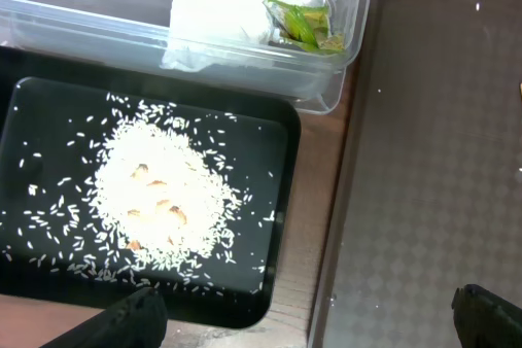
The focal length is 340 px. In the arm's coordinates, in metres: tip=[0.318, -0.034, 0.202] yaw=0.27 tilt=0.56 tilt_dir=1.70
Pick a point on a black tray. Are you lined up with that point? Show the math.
Black tray: at (40, 93)
Going straight down, the gripper lands at: (284, 245)
Gap right in the picture ≈ -0.223 m
Gap up in the picture ≈ 0.134 m
Picture right, in the arm's axes = (cos(yaw), sin(yaw)) = (cos(0.27), sin(0.27)) = (0.964, 0.267)
Picture up, in the arm's axes = (-sin(yaw), cos(yaw)) = (-0.267, 0.964)
Move = gap right · picture right + gap up · picture up = -0.223 · (0.964, 0.267) + 0.134 · (-0.267, 0.964) = (-0.251, 0.070) m
New position = tip + move = (0.318, -0.034) + (-0.251, 0.070) = (0.067, 0.036) m
Length of the move = √((-0.251)² + 0.070²) = 0.261 m
Lined up (within 0.02 m)? 0.261 ≥ 0.02, so no
